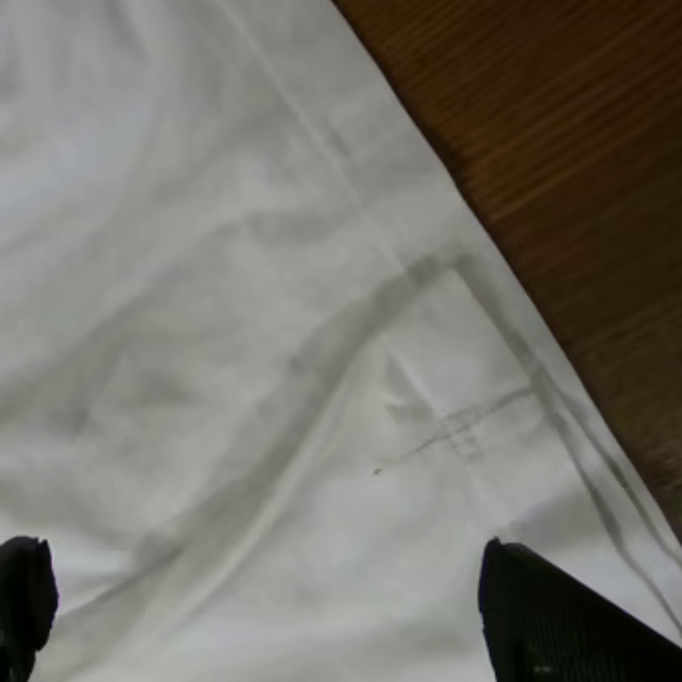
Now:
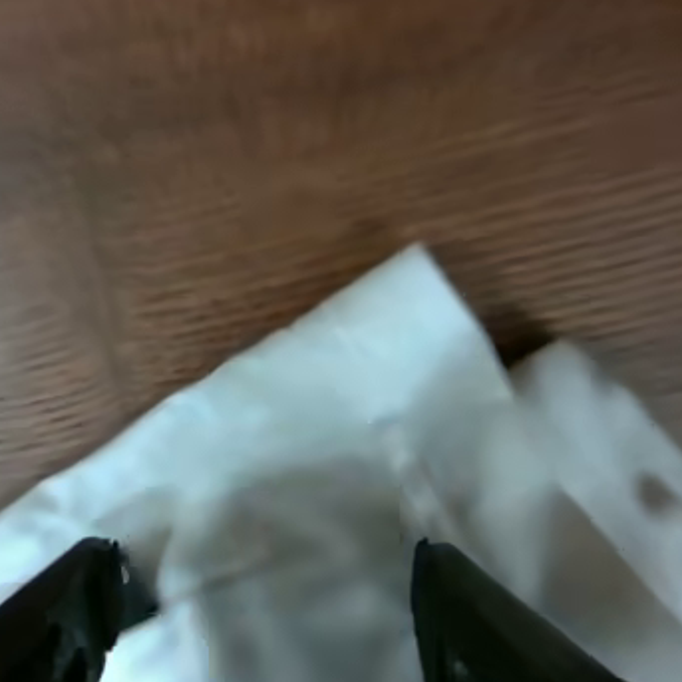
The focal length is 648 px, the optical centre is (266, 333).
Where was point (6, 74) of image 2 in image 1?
out of view
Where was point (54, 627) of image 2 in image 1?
on the gripper
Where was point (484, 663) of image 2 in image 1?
on the gripper
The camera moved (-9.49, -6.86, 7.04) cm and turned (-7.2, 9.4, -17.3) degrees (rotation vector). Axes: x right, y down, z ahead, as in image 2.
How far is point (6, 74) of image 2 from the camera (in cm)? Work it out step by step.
In image 1: out of view, so can't triangulate
Estimated depth ~ 10.8 cm
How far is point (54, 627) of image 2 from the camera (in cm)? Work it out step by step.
In image 1: it moves with the camera, so can't triangulate
Estimated depth ~ 7.0 cm
